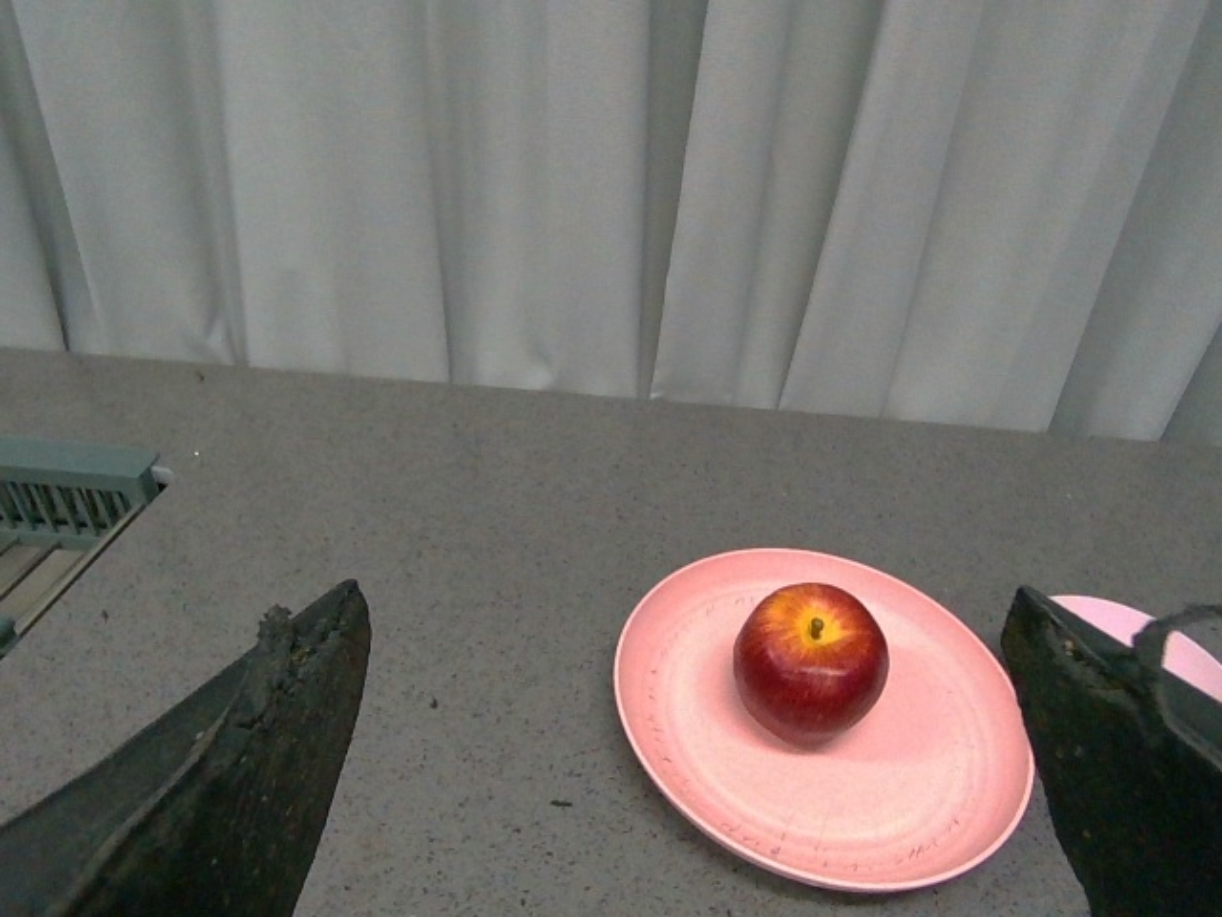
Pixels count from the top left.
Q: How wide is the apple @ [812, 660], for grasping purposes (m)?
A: 0.081 m.
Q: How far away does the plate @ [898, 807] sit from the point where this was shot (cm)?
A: 38.5 cm.
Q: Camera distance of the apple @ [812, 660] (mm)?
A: 382 mm.
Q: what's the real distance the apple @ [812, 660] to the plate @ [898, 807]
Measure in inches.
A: 3.5 in.
